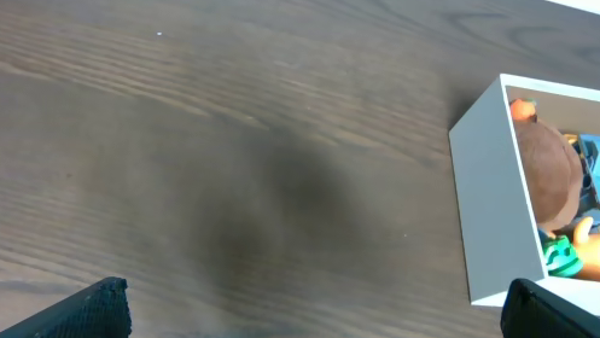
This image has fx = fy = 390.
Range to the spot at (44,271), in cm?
I'd say 31.1 cm.
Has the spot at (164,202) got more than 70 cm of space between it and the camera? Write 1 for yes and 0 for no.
0
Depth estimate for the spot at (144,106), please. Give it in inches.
15.5 in or so.
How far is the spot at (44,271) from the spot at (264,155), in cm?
Estimated: 20.5 cm.
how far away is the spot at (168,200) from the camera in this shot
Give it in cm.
35.2 cm or so.
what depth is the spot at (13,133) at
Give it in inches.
The depth is 14.1 in.
